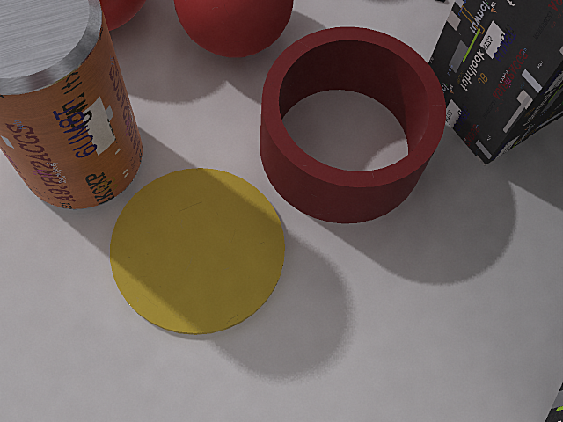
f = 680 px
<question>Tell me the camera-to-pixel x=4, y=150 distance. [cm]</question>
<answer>31.0</answer>
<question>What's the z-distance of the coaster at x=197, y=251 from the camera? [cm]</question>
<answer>35.3</answer>
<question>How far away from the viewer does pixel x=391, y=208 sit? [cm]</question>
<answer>36.8</answer>
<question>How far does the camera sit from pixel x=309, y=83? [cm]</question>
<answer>38.4</answer>
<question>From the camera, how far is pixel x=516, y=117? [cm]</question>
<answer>33.6</answer>
